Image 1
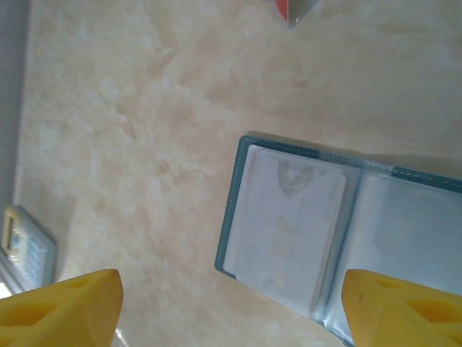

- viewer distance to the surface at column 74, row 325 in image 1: 67 millimetres.
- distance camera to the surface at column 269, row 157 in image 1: 187 millimetres.
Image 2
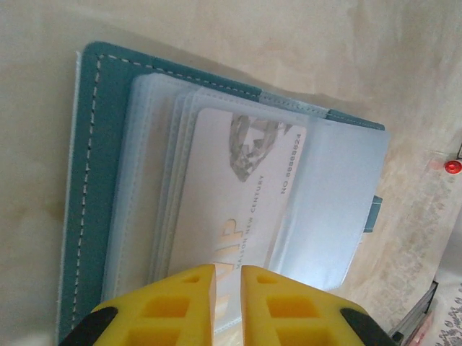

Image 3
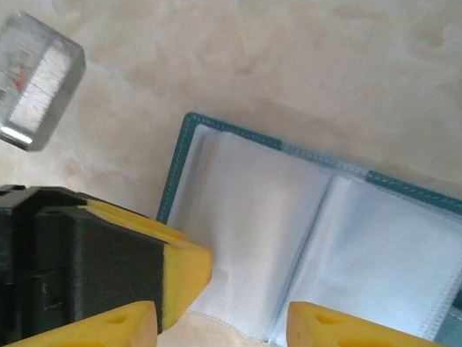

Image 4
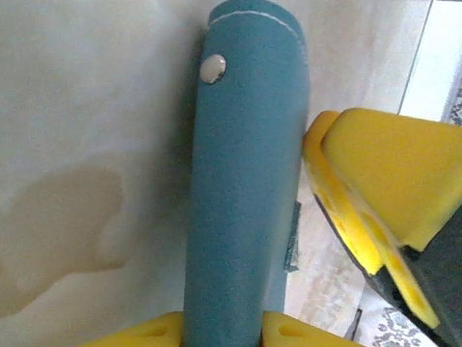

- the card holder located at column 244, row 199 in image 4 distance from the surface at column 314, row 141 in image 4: 60 millimetres.
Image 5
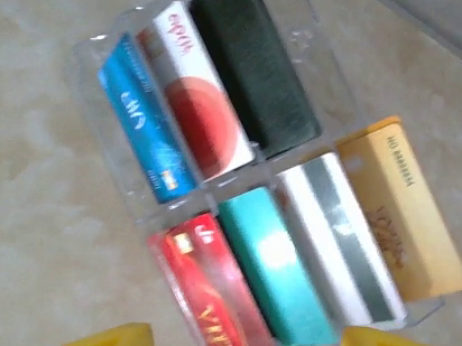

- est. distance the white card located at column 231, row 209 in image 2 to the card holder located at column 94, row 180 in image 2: 44 millimetres.
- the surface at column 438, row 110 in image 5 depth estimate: 365 millimetres.
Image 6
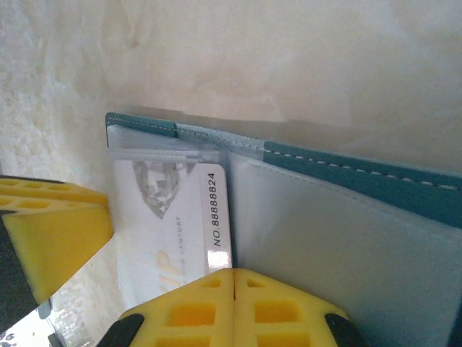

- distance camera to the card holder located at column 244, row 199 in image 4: 75 millimetres.
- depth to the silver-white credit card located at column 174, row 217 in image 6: 105 millimetres.
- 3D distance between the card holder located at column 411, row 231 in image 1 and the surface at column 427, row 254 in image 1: 12 millimetres.
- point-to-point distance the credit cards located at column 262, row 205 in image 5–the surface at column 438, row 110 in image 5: 230 millimetres.
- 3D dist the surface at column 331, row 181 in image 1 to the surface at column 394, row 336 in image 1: 104 millimetres.
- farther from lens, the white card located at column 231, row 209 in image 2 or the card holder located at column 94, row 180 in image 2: The white card.
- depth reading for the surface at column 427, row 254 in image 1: 138 millimetres.
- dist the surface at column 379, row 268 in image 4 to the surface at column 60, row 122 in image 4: 125 millimetres.
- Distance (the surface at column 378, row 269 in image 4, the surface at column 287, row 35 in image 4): 99 millimetres.
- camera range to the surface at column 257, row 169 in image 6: 80 millimetres.
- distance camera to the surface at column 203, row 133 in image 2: 78 millimetres.
